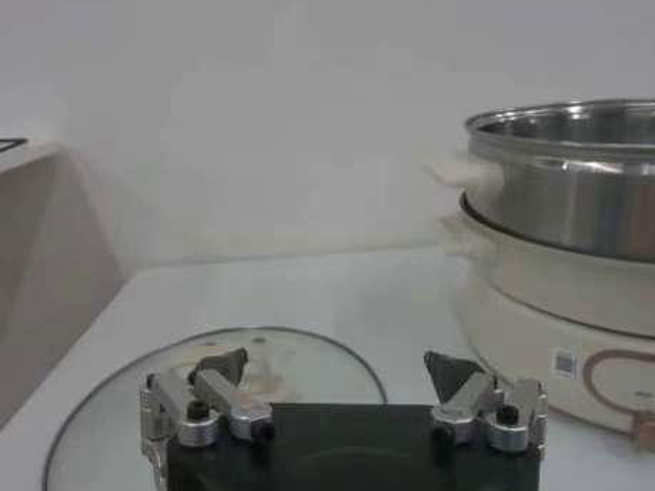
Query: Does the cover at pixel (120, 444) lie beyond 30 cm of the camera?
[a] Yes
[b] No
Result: a
